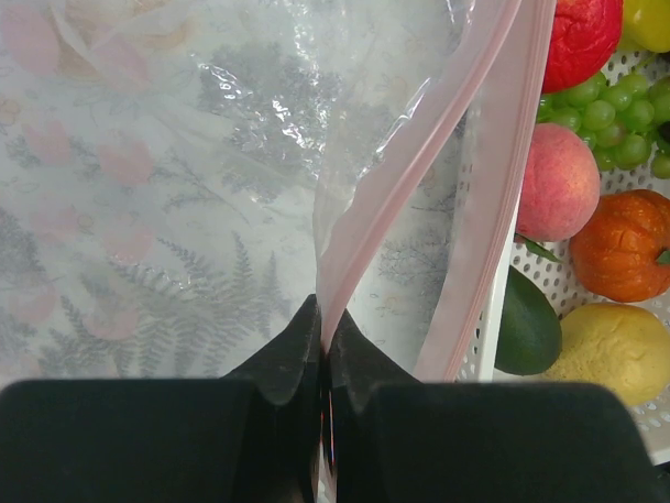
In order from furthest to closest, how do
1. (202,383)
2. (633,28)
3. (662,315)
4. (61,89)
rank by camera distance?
(662,315) → (633,28) → (61,89) → (202,383)

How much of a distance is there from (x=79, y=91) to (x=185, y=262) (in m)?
0.106

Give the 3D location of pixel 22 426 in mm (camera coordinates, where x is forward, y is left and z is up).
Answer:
(30, 23, -13)

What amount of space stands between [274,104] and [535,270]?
0.747 ft

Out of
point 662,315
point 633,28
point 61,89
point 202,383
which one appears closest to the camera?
point 202,383

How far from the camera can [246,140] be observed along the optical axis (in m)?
0.253

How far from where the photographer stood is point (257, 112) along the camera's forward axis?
9.88 inches

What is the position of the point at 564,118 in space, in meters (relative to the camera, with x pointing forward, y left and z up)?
(0.278, -0.148, 0.086)

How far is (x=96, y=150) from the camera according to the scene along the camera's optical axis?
0.758 feet

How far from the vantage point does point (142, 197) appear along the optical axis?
0.243m

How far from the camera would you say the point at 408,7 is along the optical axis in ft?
0.860

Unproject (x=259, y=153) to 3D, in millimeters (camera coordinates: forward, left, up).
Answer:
(257, 45, 58)

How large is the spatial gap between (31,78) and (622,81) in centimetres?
34.8

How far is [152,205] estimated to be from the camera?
0.246 metres

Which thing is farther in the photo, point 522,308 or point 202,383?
point 522,308

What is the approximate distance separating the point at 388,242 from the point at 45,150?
0.208 meters

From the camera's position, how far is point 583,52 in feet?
0.764

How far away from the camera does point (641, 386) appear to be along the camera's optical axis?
0.964 ft

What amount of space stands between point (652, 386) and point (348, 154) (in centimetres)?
26.1

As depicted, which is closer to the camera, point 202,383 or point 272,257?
point 202,383

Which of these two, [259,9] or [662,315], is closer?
[259,9]

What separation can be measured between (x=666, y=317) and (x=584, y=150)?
0.220 metres

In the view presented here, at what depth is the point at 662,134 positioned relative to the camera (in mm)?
290
